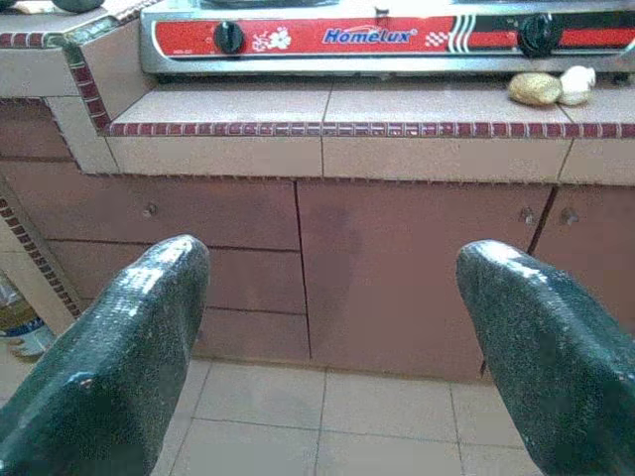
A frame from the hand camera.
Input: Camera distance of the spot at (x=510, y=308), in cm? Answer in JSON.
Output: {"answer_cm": 8}
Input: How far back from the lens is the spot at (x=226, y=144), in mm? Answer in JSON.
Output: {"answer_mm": 505}
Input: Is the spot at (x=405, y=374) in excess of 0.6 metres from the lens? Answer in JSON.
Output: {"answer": true}
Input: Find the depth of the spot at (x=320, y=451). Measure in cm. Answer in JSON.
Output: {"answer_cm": 83}
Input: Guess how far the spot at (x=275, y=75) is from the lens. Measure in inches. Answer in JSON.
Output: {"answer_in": 23}
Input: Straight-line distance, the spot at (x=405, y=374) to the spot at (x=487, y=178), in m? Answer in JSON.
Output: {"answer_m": 0.59}
